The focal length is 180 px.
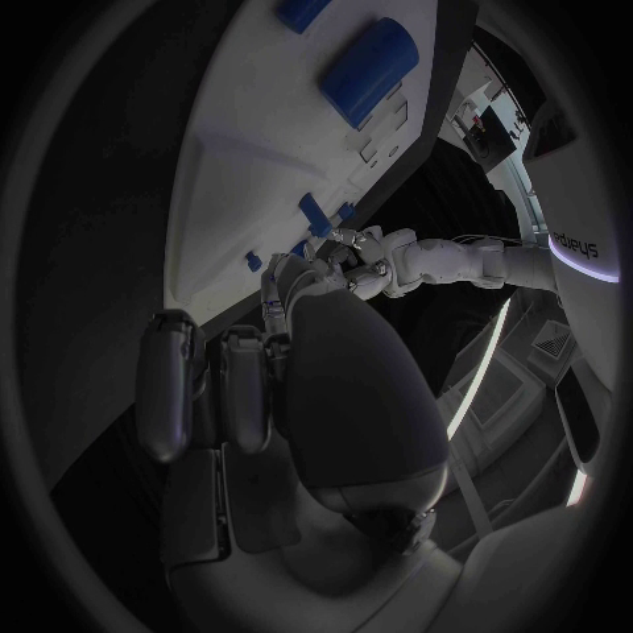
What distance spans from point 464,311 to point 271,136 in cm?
162.4

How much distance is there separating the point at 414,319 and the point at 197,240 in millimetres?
1201

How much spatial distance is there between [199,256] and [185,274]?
15 mm

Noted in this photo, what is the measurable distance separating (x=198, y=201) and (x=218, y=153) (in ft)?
0.073

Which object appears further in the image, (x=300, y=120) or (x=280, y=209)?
(x=280, y=209)

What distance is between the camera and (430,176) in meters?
1.046

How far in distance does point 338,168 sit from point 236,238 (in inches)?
5.34

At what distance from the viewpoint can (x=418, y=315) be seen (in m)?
1.041

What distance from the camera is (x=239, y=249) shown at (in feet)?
0.460

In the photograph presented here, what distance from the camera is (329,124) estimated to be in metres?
0.109

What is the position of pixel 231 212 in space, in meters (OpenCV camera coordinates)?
(-0.051, -0.053, 0.099)

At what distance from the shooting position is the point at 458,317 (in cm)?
110.8

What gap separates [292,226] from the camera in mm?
192

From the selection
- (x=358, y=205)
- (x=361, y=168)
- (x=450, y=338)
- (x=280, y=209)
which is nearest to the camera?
(x=280, y=209)

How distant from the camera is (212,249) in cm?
11.1

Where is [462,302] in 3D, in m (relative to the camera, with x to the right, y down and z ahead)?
(1.181, -0.087, 1.103)

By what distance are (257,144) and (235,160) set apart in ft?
0.074

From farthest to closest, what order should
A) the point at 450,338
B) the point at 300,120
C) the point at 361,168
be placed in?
the point at 450,338 → the point at 361,168 → the point at 300,120

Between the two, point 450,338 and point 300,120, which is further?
point 450,338

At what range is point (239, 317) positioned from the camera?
0.385m

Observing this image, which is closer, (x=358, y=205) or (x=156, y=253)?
(x=156, y=253)

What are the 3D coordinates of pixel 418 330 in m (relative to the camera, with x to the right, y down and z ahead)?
(0.705, 0.074, 1.051)

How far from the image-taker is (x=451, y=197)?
3.580ft
